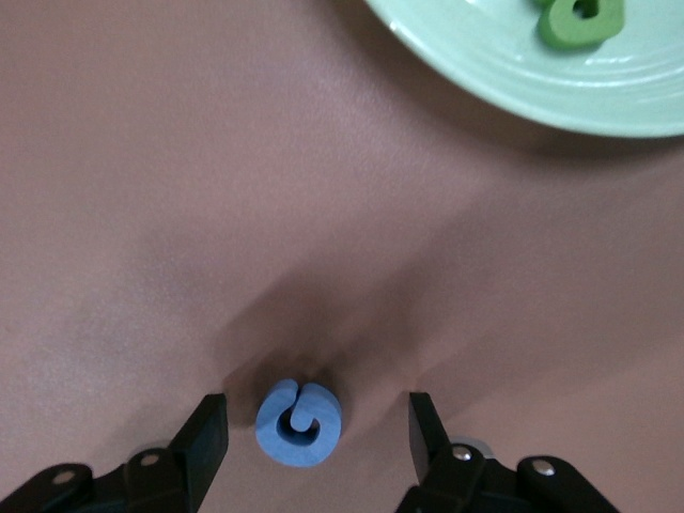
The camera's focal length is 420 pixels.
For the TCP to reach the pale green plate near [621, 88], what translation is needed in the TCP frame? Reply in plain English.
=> Looks like 4 inches right, 5 inches up and 1 inch back.
